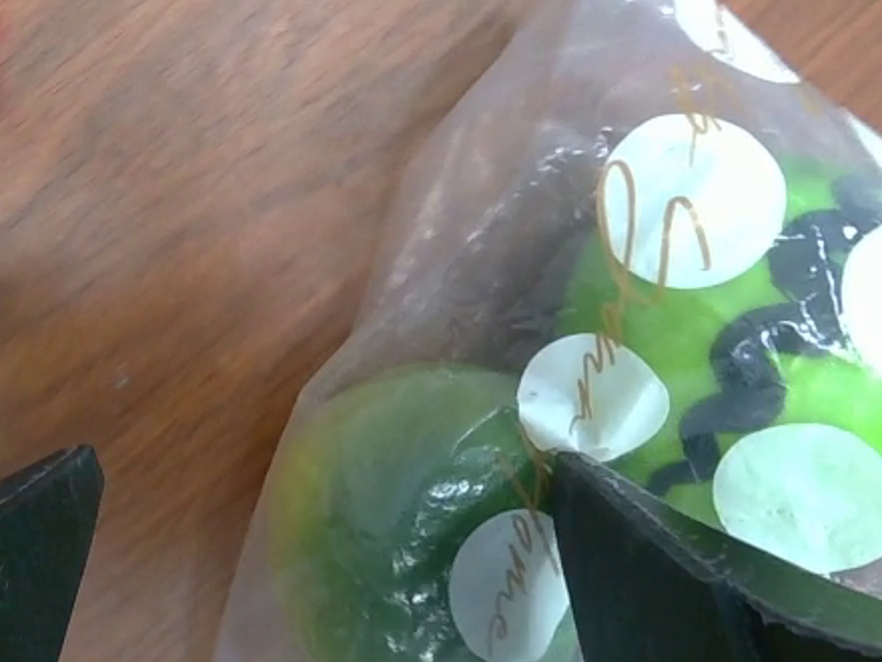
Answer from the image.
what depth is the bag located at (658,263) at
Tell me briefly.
Approximately 5.4 in.
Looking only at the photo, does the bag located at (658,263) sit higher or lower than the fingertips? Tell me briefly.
The bag located at (658,263) is higher in the photo.
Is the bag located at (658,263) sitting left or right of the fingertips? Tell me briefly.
Pretty sure it's right.
